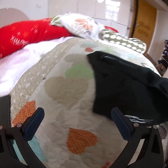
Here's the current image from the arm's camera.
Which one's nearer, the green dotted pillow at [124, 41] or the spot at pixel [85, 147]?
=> Pretty sure it's the spot at pixel [85, 147].
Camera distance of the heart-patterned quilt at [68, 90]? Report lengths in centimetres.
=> Close to 20.2cm.
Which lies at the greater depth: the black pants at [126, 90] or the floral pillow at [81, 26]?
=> I think the floral pillow.
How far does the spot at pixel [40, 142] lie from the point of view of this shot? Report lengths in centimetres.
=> 10.8cm from the camera.
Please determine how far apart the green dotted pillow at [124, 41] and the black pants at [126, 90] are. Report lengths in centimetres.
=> ~52.3cm
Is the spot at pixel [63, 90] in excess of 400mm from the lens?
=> No.
